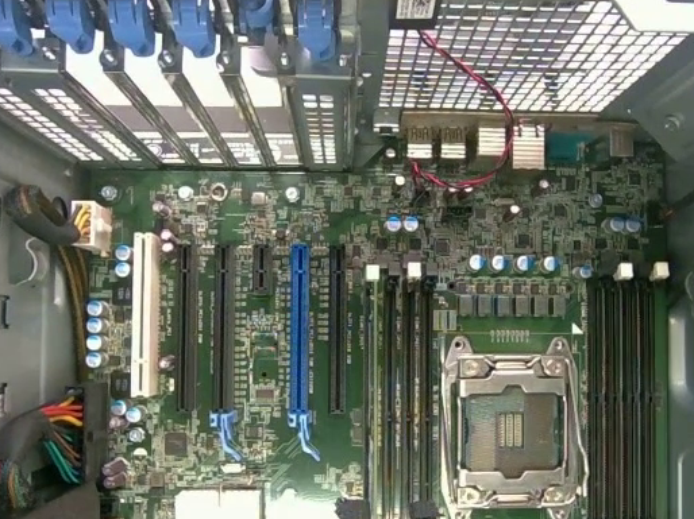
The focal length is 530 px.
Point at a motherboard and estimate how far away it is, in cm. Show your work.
Pixel: (316, 340)
Opposite edges: (110, 391), (665, 373)
Apparent span = sqrt((665 - 110)**2 + (391 - 373)**2) = 555 px
Physical span ~ 30.7 cm
Depth = focal length * physical span / apparent span = 530 * 30.7 / 555 = 29.3 cm
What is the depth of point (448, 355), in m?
0.29
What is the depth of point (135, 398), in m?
0.29
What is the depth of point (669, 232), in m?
0.30
